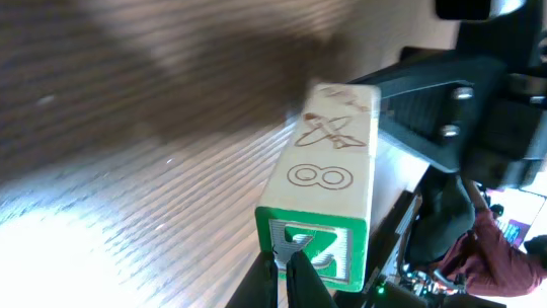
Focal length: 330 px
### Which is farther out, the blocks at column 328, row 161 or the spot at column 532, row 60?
spot at column 532, row 60

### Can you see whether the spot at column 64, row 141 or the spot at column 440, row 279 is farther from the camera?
spot at column 440, row 279

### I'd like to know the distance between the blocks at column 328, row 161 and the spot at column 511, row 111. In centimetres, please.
12.6

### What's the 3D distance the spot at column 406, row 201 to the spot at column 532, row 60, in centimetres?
39.3

